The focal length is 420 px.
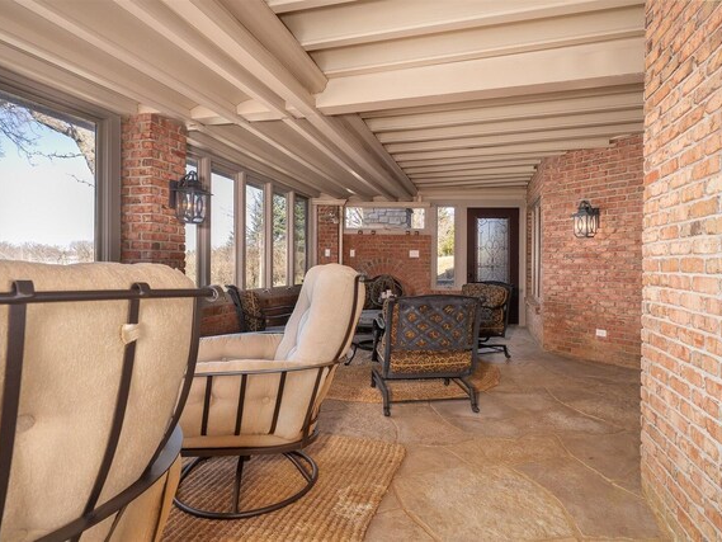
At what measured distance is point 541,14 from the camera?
226cm

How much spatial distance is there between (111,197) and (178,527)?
2.68m

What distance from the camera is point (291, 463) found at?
2.34 metres

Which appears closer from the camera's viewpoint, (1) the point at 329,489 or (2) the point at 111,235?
(1) the point at 329,489

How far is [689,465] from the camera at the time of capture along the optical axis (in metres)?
1.54

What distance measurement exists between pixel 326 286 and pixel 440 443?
1.39m

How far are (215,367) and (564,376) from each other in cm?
369

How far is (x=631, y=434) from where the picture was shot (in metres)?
2.74

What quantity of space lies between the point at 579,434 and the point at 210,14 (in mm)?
3276

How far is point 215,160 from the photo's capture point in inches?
189

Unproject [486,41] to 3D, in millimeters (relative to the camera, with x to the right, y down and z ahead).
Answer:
(802, -1465, 2661)

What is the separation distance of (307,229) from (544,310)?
418cm

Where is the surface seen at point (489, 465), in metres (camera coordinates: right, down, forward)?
(0.72, 1.09, 2.34)

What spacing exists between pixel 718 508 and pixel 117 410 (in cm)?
179

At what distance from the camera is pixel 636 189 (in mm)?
4487

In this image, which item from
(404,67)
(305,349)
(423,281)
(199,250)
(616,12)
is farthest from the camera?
(423,281)

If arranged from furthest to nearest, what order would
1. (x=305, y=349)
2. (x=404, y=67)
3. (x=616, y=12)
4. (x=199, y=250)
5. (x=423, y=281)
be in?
(x=423, y=281), (x=199, y=250), (x=404, y=67), (x=616, y=12), (x=305, y=349)

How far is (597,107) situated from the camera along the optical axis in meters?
3.47

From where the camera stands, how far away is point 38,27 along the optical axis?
7.67 ft

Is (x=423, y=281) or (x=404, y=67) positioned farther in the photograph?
(x=423, y=281)

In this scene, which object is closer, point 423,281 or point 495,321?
point 495,321

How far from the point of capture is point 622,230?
4.61m

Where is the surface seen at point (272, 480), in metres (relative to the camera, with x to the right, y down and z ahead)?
(-0.46, 1.08, 2.15)
